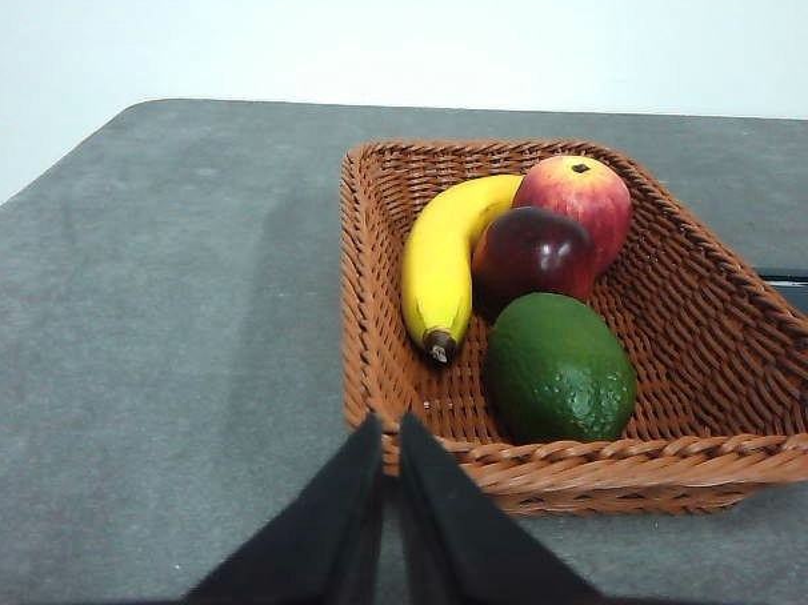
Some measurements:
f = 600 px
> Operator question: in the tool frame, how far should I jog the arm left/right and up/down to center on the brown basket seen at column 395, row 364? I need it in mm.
right by 1; down by 53
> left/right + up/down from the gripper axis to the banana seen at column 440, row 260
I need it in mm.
right by 25; down by 26
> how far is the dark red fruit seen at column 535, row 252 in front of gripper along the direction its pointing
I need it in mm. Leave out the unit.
178
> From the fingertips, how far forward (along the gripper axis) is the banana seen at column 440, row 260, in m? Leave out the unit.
0.192
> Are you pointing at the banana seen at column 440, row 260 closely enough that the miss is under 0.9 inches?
No.
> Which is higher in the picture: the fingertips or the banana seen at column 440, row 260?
The banana seen at column 440, row 260.
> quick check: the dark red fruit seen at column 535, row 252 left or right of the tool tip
right
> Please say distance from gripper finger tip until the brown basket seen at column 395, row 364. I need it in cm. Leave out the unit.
13.9
